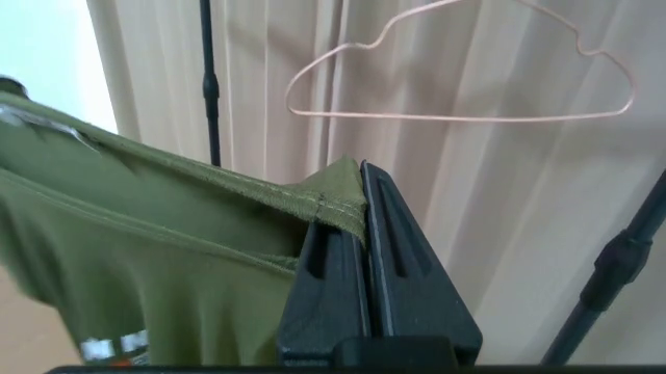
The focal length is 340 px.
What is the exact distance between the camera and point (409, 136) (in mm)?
707

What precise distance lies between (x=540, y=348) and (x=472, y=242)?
32.6cm

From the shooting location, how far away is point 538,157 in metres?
0.614

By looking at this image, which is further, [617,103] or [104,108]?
[104,108]

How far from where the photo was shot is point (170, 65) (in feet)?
3.323

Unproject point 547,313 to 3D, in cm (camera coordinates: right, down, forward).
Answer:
(48.7, 28.4, 75.1)

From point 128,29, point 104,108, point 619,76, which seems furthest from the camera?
point 104,108

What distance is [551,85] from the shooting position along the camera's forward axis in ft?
1.840

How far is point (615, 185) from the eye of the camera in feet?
1.890

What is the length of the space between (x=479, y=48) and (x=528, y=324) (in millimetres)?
640

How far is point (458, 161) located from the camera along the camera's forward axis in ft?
2.323

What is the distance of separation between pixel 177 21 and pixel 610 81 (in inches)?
39.17

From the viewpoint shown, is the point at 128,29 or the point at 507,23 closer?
the point at 507,23

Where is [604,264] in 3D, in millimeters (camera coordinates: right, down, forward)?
(267, 76, 327)

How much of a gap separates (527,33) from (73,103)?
1721mm

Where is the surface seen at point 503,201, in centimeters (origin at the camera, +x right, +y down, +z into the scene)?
(34.9, 2.8, 68.3)

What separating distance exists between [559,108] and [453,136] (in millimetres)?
187

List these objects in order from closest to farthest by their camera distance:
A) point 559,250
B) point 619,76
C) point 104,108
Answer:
point 619,76, point 559,250, point 104,108

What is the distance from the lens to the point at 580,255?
0.657m

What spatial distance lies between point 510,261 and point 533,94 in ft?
1.191

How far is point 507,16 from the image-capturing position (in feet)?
1.817

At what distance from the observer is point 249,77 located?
0.879 m

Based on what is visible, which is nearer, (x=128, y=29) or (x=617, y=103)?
(x=617, y=103)
